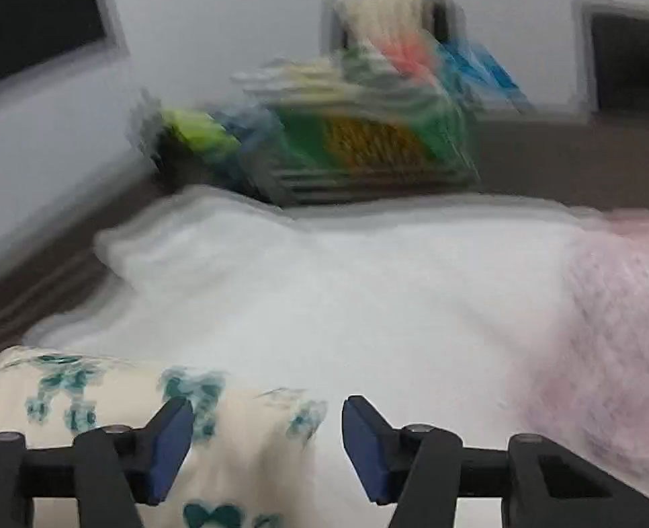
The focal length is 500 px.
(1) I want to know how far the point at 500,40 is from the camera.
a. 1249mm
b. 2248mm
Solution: b. 2248mm
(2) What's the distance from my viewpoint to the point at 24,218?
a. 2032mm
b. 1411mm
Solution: a. 2032mm
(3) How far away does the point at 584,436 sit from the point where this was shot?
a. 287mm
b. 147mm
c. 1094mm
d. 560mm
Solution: a. 287mm
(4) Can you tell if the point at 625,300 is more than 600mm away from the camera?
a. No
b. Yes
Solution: a. No
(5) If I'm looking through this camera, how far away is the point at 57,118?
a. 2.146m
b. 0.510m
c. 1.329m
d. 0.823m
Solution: a. 2.146m
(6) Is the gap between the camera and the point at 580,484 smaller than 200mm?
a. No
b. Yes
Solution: b. Yes
